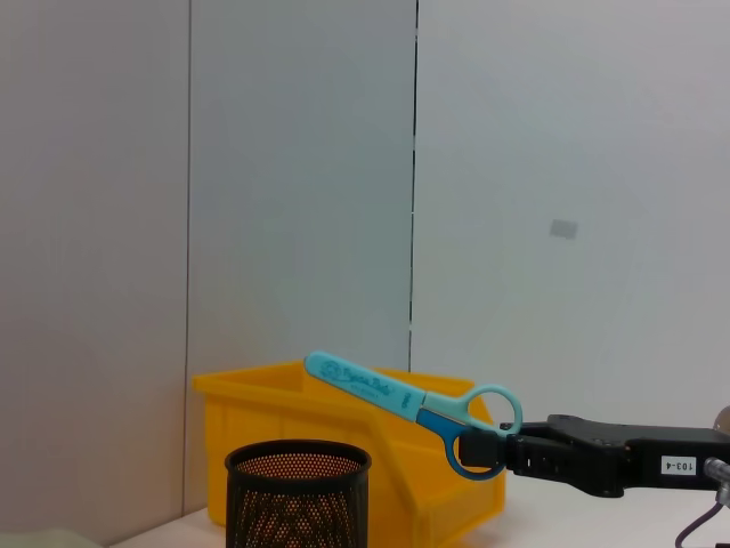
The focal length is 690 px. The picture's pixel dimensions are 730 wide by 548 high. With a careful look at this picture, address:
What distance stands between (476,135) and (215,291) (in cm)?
43.3

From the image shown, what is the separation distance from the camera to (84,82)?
1.636 ft

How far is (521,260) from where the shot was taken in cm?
86.1

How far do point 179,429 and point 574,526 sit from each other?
1.113ft

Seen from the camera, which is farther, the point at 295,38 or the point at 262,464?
the point at 295,38

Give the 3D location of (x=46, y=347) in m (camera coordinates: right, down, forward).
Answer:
(-0.213, 0.048, 0.480)

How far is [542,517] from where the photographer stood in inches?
23.81

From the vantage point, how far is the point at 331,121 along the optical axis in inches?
29.92

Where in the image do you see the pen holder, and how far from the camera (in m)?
(299,498), 0.354 m

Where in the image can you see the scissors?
[394, 394]

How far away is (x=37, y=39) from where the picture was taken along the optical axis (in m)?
0.47

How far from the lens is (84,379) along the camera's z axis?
0.51 meters

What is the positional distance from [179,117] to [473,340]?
48.4 cm

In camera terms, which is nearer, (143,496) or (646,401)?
(143,496)

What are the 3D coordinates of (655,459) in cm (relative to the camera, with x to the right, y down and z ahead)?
(14.2, 8.7, 33.5)

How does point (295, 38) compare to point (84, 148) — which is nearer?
point (84, 148)

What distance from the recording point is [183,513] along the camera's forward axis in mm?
595

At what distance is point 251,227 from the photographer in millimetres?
653

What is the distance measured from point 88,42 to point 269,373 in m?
0.30
